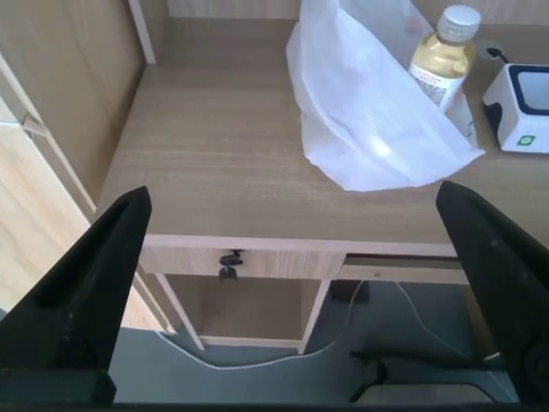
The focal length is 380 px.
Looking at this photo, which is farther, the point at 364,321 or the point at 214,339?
the point at 364,321

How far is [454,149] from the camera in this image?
450 mm

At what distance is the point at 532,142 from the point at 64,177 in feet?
2.045

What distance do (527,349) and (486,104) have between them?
0.588m

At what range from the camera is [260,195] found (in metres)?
0.485

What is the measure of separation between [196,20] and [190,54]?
0.362 feet

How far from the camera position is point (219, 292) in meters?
1.033

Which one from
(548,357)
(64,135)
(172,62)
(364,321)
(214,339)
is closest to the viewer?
(548,357)

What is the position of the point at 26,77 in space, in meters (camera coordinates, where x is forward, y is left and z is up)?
(0.377, 0.254, 0.132)

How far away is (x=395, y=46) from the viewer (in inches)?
23.98

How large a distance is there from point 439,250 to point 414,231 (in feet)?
0.119

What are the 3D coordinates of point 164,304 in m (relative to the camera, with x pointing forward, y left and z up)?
(0.918, 0.272, -0.245)

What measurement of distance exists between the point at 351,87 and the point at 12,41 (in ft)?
1.177

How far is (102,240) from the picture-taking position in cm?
10.1

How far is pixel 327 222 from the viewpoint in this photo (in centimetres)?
46.5

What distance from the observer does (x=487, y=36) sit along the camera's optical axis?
0.719 meters

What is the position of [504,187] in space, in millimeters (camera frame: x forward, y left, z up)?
(512, -304, 24)

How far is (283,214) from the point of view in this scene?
1.537 ft

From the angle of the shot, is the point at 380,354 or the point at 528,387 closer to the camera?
the point at 528,387

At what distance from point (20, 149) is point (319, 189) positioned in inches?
14.22

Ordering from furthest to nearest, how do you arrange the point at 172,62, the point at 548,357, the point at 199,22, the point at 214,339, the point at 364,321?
the point at 364,321
the point at 214,339
the point at 199,22
the point at 172,62
the point at 548,357

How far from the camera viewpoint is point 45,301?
8.2 centimetres

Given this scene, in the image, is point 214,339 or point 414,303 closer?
point 214,339
